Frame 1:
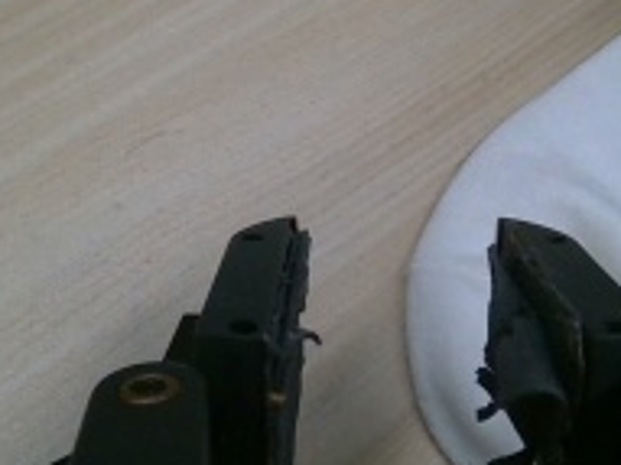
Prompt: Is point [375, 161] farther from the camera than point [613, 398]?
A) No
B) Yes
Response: B

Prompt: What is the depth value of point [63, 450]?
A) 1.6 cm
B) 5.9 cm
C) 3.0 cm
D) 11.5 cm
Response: D

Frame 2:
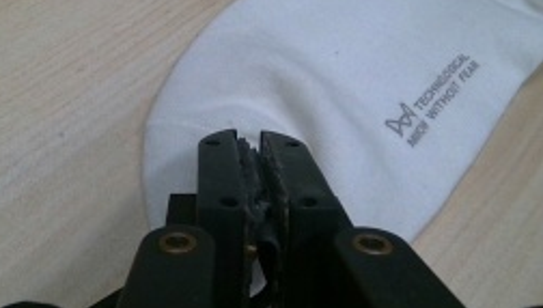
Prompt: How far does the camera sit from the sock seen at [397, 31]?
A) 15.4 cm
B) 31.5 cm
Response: A

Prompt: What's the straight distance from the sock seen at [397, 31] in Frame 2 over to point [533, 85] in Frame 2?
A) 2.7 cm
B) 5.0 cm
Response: B

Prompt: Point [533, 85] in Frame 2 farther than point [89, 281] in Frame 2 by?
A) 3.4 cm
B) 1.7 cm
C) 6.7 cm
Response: C

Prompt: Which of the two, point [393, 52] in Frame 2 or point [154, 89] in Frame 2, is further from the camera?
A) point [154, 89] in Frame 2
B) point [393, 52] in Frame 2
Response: B

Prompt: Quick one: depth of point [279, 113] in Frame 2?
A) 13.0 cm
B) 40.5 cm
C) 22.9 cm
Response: A

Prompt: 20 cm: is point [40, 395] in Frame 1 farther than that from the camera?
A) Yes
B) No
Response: B

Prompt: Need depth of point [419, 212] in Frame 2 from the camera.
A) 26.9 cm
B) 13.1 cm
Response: B

